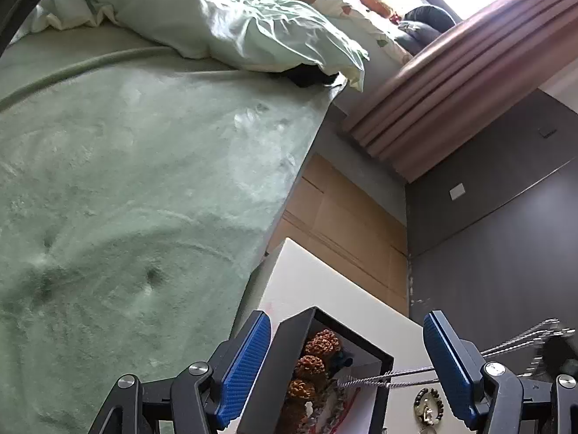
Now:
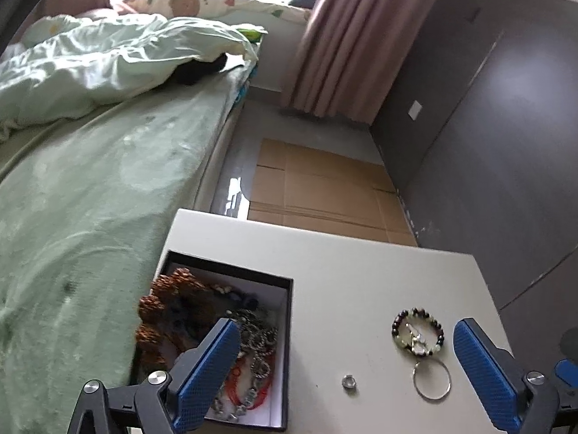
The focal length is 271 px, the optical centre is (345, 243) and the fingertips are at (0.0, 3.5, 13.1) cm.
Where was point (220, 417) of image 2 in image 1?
out of view
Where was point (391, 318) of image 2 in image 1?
[416, 393]
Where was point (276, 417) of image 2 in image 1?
out of view
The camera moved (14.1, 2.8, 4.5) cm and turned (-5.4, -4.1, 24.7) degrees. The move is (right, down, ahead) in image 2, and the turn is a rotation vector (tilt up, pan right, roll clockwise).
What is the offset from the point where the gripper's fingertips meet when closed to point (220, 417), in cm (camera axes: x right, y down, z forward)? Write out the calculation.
Same point in image 1: out of view, so can't triangulate
Depth by eye ≈ 15.5 cm
Right of the camera ≈ -9.3 cm
Down from the camera ≈ 12.9 cm
Offset = (right, down, depth) − fingertips = (-9.3, 12.9, 15.5) − (0.0, 3.5, 13.1) = (-9.3, 9.4, 2.4) cm
Is that point where the fingertips would close? no
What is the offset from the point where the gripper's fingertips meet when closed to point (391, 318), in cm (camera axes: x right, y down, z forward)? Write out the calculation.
Same point in image 1: (416, 393)
Lens distortion: too large to triangulate
Depth by eye ≈ 28.5 cm
Right of the camera ≈ 5.1 cm
Down from the camera ≈ 8.2 cm
Offset = (right, down, depth) − fingertips = (5.1, 8.2, 28.5) − (0.0, 3.5, 13.1) = (5.1, 4.7, 15.4) cm
Is that point where the fingertips would close? no
